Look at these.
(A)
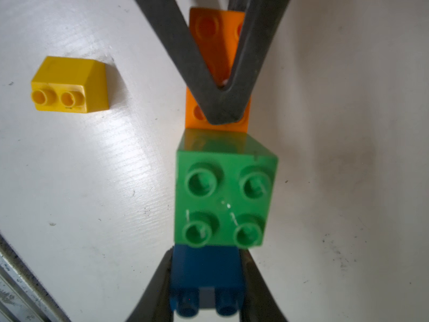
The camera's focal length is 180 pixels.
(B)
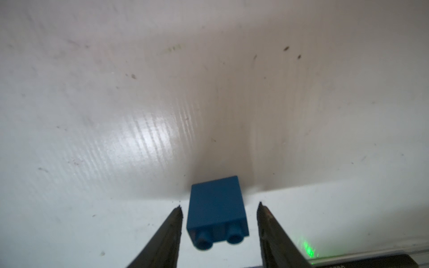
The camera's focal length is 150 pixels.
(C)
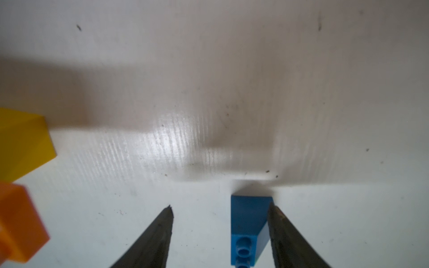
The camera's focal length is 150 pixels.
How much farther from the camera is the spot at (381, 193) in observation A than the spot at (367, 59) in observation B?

111 mm.

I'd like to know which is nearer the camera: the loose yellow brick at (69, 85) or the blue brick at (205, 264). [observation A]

The blue brick.

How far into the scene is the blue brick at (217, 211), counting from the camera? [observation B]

83 mm.

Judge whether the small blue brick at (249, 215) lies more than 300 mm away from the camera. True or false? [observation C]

False.

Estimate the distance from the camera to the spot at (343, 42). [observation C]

76 mm.

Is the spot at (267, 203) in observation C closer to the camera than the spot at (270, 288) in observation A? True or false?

True.

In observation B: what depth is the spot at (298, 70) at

80 mm.

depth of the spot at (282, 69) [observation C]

82 mm.

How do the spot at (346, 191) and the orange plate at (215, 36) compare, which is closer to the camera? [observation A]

The orange plate at (215, 36).

